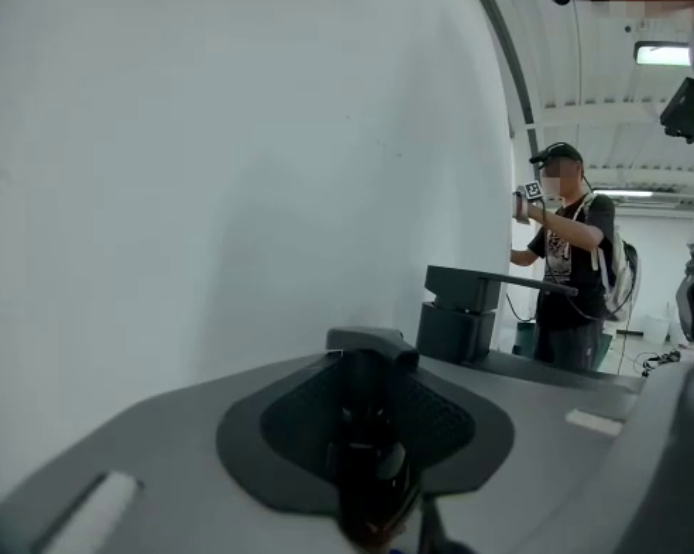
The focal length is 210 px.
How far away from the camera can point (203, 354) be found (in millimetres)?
92

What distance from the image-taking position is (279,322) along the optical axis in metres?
0.117

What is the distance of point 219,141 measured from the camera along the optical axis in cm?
8.1

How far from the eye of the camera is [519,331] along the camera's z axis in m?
1.223

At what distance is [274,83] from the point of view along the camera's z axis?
89 millimetres

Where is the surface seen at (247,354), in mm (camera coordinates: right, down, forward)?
(-53, 42, 107)

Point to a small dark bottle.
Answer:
[371,460]

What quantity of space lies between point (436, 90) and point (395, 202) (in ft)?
0.642

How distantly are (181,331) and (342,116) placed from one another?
15.7 centimetres

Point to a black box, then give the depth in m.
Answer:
(463, 310), 0.121 m

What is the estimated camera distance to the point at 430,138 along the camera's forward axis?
20.0 centimetres

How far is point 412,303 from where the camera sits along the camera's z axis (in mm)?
206

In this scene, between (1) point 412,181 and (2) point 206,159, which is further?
(1) point 412,181

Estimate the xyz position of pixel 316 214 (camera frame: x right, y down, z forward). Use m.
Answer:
(-0.018, -0.037, 0.123)

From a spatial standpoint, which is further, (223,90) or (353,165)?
(353,165)

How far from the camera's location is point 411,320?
20.9 cm

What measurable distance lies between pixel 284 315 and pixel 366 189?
0.102 metres

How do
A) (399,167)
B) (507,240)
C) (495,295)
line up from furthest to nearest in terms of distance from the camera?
(507,240) > (399,167) > (495,295)

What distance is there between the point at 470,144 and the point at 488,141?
165 mm
